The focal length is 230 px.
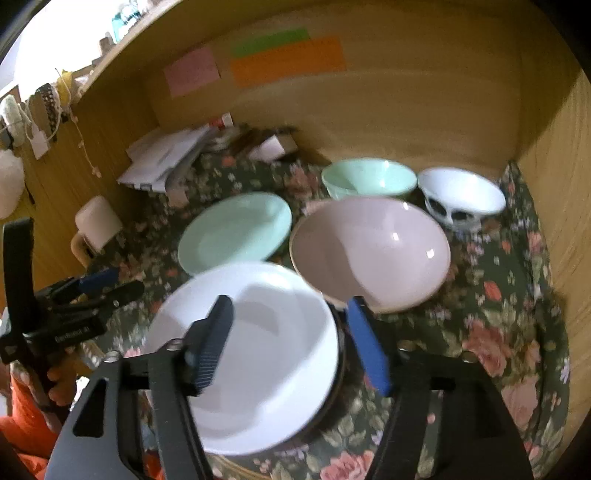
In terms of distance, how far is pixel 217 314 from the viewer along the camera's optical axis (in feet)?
0.306

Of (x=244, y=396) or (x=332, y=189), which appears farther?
(x=332, y=189)

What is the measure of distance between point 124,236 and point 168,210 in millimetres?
107

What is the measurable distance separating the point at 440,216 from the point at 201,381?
31.9cm

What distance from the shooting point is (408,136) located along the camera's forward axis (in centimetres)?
32.1

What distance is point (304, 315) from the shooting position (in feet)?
0.663

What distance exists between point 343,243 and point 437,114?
10.85 inches

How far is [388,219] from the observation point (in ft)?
0.834

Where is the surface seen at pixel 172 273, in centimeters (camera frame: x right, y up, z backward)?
(-17.8, -4.3, -31.4)

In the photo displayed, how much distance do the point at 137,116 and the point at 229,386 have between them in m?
0.585

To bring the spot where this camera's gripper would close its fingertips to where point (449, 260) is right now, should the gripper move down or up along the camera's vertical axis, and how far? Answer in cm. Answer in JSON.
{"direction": "up", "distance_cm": 2.3}

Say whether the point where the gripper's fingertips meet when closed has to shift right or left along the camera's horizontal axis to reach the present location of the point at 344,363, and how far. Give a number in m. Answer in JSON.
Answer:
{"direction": "right", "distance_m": 0.043}

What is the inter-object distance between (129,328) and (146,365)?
0.268m

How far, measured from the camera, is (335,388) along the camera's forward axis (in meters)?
0.149

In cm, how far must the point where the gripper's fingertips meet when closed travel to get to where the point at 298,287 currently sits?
8.8

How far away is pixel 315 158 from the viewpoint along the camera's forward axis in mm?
421

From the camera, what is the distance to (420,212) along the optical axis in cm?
22.4

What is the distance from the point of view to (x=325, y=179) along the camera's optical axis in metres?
0.338

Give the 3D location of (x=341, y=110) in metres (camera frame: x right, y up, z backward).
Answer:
(0.090, 0.230, -0.336)

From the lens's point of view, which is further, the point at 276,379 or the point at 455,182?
the point at 455,182

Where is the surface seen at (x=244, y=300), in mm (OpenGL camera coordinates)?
(-49, -60, -242)

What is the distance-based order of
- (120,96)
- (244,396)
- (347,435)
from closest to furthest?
1. (347,435)
2. (244,396)
3. (120,96)

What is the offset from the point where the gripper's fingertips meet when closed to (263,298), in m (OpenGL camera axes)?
(-0.028, -0.020, -0.105)

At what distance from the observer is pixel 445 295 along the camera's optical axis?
7.89 inches

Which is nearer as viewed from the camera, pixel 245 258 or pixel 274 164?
pixel 245 258

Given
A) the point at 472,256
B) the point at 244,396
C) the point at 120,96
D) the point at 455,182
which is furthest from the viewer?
the point at 120,96

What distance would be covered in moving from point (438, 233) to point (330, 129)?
0.273 m
